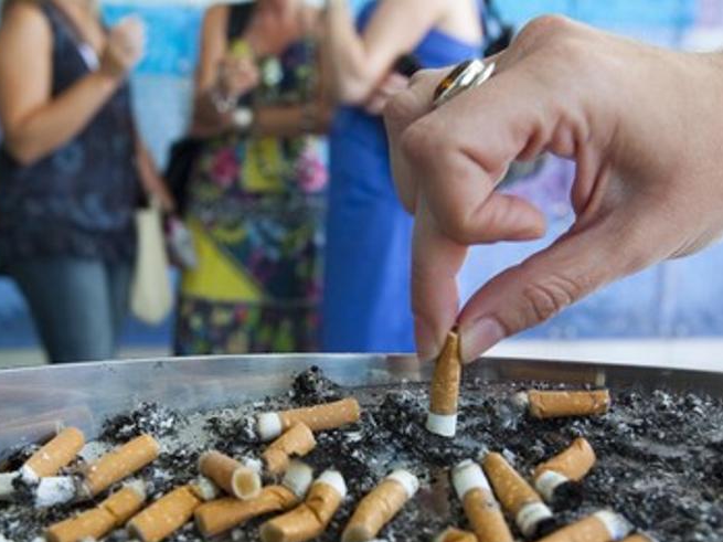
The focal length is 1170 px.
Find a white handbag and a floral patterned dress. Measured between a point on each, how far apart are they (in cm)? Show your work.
White handbag: pixel (150, 269), depth: about 303.1 cm
Floral patterned dress: pixel (256, 229), depth: about 283.0 cm
Offset across the image: about 29.4 cm
Depth offset = 303.1 - 283.0 = 20.1 cm
Distance = sqrt(offset across the image^2 + depth offset^2) = sqrt(29.4^2 + 20.1^2) = 35.6 cm
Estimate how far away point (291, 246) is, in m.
2.86
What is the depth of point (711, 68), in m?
1.25
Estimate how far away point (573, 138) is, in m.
1.23
